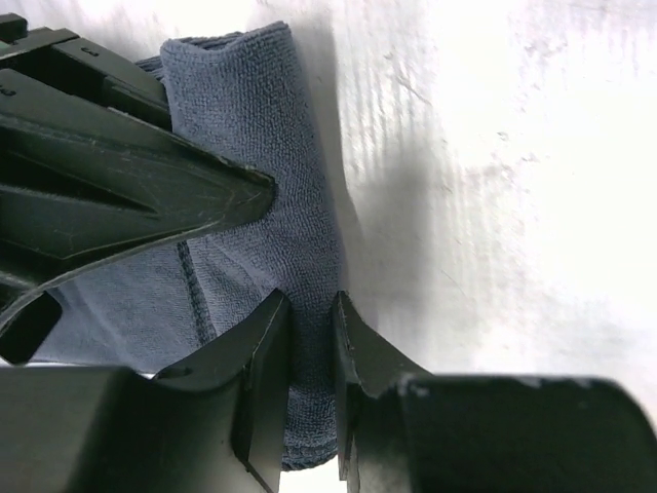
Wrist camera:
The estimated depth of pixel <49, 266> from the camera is 0.128 m.
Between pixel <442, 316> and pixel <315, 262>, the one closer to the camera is pixel <315, 262>.
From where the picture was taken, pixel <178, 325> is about 0.195 m away.
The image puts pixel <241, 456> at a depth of 0.061 m.
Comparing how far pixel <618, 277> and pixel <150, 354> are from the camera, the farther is pixel <150, 354>.
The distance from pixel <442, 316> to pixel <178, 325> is 0.123 m.
